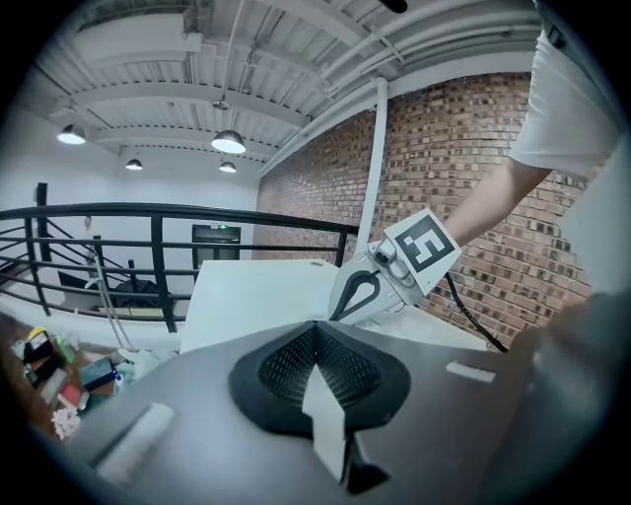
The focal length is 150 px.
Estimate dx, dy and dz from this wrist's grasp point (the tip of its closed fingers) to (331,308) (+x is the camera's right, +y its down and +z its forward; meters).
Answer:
(0.018, 0.040, 0.118)

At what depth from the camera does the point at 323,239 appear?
77.43 inches

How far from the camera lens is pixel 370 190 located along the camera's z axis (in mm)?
1155

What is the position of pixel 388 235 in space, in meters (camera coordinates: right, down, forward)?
(0.098, -0.019, 0.186)

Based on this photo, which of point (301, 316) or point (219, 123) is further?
point (219, 123)

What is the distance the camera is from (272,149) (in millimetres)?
3982

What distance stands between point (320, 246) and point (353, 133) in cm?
149.3

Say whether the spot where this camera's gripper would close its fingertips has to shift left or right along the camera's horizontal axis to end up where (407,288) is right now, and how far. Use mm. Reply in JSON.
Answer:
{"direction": "right", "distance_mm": 116}

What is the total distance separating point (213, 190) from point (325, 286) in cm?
594.1

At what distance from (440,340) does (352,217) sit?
142.5 cm

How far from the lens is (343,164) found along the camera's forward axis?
1.664 m

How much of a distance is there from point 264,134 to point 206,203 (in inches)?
127.14

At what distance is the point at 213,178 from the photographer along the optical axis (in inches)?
173.98

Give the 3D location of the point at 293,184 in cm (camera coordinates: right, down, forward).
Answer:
(-44.2, -131.4, 286.3)

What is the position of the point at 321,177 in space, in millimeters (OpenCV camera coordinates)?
(97, -1057, 2039)

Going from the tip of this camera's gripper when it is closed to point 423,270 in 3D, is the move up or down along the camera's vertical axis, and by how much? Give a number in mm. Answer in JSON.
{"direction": "up", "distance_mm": 28}

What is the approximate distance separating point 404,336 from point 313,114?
345.7 cm

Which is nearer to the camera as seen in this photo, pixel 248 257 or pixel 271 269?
pixel 271 269

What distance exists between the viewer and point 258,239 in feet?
16.997

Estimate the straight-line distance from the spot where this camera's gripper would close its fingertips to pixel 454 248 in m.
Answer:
0.165

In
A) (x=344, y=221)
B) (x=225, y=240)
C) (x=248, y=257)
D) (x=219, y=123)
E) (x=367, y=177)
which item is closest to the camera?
(x=367, y=177)

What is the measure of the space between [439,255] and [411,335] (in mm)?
248

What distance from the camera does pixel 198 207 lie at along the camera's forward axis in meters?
0.726

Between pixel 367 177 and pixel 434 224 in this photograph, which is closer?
pixel 434 224

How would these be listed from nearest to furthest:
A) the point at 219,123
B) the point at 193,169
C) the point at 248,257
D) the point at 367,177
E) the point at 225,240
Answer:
the point at 367,177
the point at 219,123
the point at 193,169
the point at 225,240
the point at 248,257

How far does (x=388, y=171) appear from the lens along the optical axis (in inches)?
46.19

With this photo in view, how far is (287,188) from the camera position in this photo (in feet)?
10.246
